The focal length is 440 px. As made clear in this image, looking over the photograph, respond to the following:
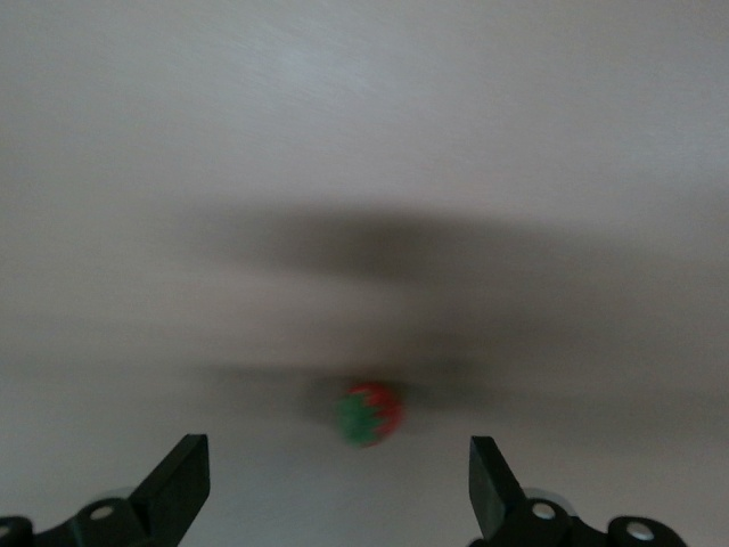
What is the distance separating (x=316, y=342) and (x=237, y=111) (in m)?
0.121

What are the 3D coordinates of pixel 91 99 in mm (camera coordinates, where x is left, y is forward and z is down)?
(126, 200, -82)

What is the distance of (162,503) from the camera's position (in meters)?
0.117

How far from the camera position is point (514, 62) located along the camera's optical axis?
0.201 meters

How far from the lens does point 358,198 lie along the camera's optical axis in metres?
0.216

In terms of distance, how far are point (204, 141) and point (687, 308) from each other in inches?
10.39

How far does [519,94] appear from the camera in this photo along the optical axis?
0.204 meters

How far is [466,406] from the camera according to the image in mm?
249

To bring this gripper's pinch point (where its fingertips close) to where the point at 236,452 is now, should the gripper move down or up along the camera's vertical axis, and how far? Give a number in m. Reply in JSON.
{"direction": "down", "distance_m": 0.038}

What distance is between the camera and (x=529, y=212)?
22.0 cm

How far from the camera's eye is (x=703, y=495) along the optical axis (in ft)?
0.891

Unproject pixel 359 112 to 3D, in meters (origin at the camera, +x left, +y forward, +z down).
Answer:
(0.004, 0.205, -0.077)

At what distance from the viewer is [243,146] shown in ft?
0.680

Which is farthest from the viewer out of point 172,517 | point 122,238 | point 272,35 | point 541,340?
point 541,340

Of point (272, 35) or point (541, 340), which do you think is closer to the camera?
point (272, 35)

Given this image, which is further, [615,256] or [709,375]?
[709,375]

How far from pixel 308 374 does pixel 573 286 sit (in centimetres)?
14.9

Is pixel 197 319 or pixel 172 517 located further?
pixel 197 319

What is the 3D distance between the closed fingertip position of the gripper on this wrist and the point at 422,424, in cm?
9.9

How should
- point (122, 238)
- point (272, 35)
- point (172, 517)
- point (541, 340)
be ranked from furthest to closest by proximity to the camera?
1. point (541, 340)
2. point (122, 238)
3. point (272, 35)
4. point (172, 517)

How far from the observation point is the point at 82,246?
218 mm

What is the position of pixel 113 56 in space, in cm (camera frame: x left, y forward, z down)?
(11.4, 19.5, -9.9)

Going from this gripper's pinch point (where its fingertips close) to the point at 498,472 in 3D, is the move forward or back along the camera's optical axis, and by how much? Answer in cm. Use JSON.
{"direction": "back", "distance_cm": 4.1}

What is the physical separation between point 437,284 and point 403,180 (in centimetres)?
5.6

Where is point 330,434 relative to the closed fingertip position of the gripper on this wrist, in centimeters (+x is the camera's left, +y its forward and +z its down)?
(1.1, 8.8, 2.7)

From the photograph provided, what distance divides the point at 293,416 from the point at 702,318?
23.2cm
